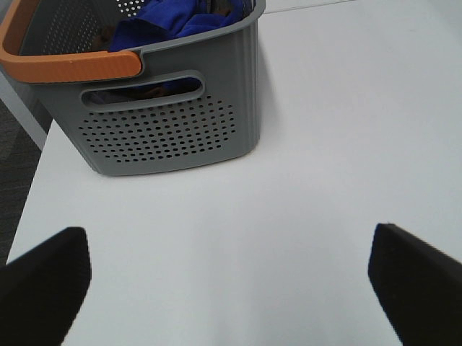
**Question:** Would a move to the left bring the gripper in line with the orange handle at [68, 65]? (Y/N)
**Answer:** Y

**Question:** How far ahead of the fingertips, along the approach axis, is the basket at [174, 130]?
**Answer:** about 11.1 inches

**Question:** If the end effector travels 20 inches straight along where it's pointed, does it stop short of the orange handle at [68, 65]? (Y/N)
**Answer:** N

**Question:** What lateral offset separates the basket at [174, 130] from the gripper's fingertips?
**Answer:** 2.3 inches left

